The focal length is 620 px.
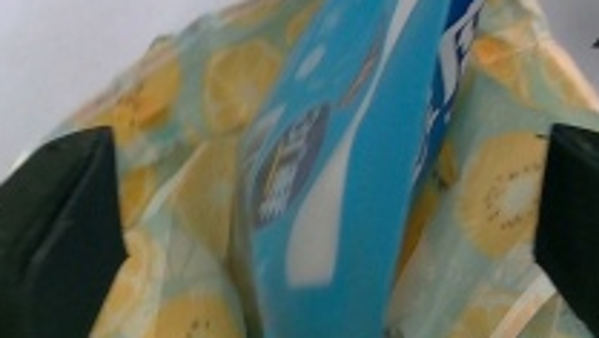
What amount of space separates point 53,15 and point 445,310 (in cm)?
27.6

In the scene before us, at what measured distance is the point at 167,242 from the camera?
0.695ft

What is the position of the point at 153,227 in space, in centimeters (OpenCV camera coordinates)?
(-5.1, 2.0, 21.3)

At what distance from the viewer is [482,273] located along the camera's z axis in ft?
0.745

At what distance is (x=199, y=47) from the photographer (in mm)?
231

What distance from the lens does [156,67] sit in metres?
0.223

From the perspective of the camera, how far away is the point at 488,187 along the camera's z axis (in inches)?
8.86

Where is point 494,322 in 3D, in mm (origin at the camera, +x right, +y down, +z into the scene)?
(70, 55, 232)

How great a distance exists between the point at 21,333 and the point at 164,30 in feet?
1.038

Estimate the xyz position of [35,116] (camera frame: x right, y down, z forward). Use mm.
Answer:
(-146, -29, 333)

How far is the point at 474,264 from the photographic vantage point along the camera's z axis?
0.225 metres

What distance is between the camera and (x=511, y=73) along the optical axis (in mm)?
282

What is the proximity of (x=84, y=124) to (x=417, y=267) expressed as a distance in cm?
12.6

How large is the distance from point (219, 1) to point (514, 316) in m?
0.244

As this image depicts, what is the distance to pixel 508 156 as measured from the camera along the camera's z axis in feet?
0.743

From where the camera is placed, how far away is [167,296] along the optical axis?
20.5 centimetres
